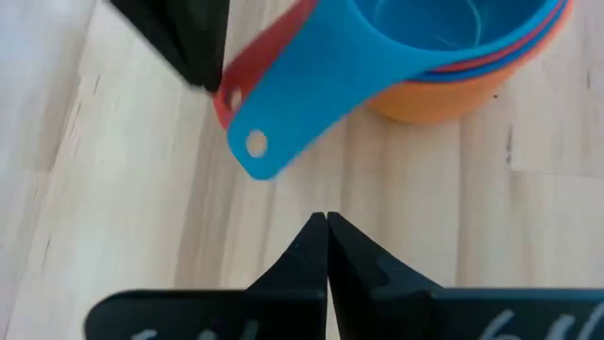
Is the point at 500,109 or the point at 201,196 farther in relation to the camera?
the point at 201,196

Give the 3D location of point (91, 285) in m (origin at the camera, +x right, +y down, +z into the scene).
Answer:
(-0.126, 0.070, 0.183)

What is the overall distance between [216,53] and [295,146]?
4.4cm

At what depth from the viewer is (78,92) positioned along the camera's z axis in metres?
0.216

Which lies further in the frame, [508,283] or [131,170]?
[131,170]

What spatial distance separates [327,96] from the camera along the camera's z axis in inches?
4.14

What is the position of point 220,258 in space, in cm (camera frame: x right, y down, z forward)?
(-4.3, 4.8, 16.8)

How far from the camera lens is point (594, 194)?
0.441 ft

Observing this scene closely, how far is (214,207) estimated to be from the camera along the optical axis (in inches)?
6.87

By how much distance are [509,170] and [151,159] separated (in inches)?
7.83

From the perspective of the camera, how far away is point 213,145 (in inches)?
7.18

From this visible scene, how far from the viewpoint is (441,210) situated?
5.80 inches

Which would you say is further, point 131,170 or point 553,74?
point 131,170

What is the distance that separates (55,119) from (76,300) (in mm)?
127

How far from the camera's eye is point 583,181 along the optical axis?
0.136m

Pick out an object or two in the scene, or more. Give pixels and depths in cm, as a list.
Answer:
- light blue handle (283, 113): 11.3 cm

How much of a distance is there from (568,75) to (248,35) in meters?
0.174

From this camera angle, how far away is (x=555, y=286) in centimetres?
13.1
